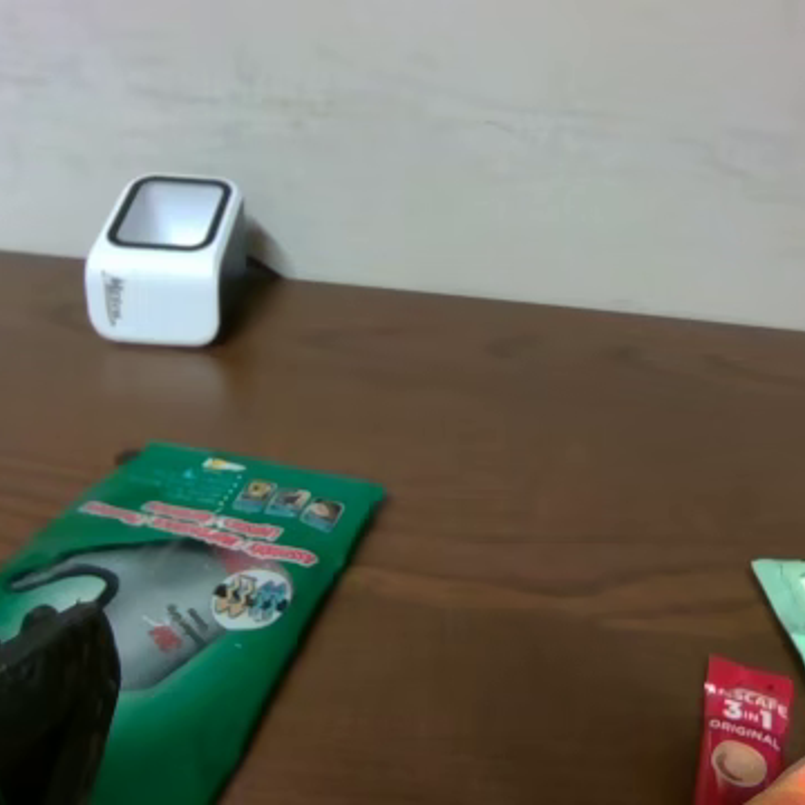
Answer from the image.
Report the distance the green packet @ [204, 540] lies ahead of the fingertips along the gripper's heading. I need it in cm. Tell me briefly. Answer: Looking down the gripper's axis, the fingertips are behind the green packet @ [204, 540] by 19 cm.
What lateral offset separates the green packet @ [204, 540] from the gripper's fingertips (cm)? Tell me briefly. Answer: Measured left/right from the fingertips, the green packet @ [204, 540] sits 12 cm to the left.
